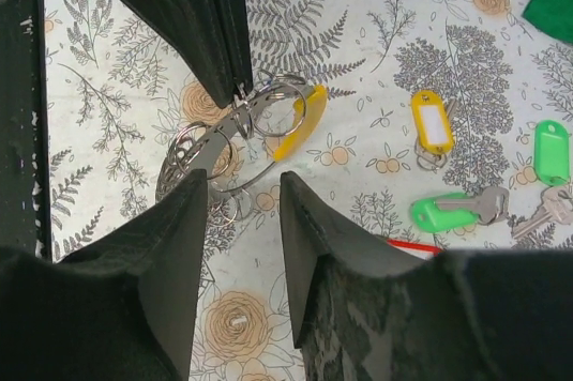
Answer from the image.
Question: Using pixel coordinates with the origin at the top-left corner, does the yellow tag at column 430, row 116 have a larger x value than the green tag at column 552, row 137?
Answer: no

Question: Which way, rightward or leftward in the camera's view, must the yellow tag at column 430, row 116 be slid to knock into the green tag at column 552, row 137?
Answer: rightward

